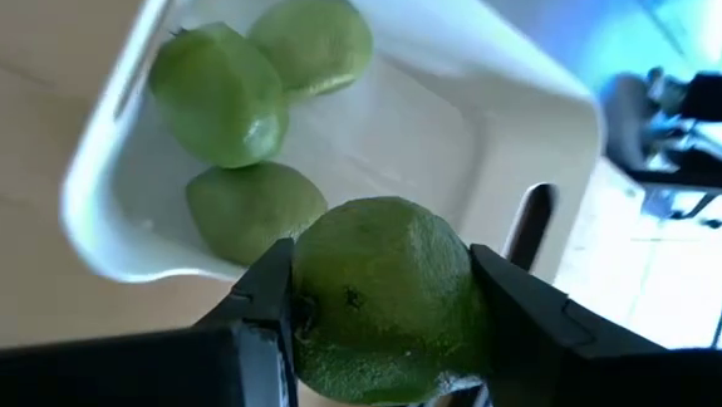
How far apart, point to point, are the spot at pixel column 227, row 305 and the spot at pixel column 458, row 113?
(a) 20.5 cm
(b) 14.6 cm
(a) 20.5 cm

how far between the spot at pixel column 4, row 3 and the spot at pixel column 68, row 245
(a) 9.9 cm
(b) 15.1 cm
(a) 9.9 cm

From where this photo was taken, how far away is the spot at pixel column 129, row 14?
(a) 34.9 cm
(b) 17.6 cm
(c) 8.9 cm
(b) 17.6 cm

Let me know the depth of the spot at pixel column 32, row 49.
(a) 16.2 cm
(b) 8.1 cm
(a) 16.2 cm

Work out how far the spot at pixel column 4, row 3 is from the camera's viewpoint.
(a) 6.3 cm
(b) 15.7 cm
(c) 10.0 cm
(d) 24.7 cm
(b) 15.7 cm

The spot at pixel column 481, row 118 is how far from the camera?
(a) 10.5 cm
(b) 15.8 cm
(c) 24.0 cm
(c) 24.0 cm

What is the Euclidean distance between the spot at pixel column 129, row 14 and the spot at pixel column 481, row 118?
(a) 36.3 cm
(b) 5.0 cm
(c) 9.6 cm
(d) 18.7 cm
(d) 18.7 cm

